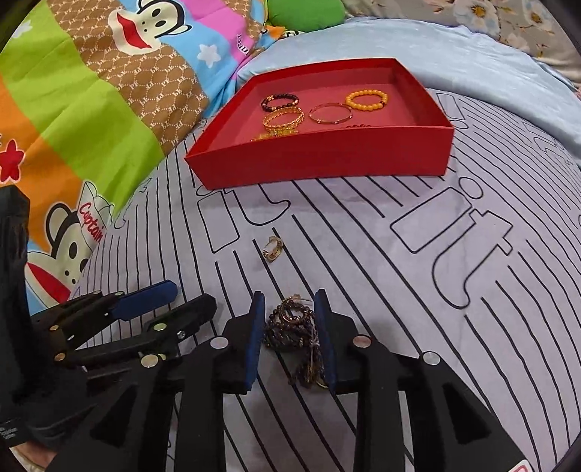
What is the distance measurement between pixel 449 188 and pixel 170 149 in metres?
0.412

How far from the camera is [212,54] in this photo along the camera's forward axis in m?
0.363

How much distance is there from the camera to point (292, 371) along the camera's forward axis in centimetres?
12.3

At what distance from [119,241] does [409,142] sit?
340 mm

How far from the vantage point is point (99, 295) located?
131mm

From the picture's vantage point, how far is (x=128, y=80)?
0.261 meters

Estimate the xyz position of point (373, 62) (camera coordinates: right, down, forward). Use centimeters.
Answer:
(12.8, -27.0, 27.1)

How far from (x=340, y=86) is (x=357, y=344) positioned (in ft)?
1.237

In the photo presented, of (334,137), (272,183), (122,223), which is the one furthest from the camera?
(122,223)

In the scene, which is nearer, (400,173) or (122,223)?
(400,173)

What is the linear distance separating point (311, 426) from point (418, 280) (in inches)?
4.38

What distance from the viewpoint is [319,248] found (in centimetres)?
16.5

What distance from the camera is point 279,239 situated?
0.178 metres

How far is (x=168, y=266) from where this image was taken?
0.648 feet

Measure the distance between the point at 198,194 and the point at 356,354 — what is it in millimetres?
229

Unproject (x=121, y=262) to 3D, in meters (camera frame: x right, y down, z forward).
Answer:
(-0.201, 0.031, 0.223)

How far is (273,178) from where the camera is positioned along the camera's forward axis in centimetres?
21.1

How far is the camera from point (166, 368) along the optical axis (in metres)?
0.066

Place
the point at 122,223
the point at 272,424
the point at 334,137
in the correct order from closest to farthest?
the point at 272,424, the point at 334,137, the point at 122,223

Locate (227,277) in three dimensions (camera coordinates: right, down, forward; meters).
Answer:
(-0.049, 0.032, 0.173)

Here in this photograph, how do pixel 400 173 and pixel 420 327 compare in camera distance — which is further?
pixel 400 173

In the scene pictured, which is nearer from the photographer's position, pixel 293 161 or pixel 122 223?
pixel 293 161

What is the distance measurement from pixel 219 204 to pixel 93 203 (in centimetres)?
25.8
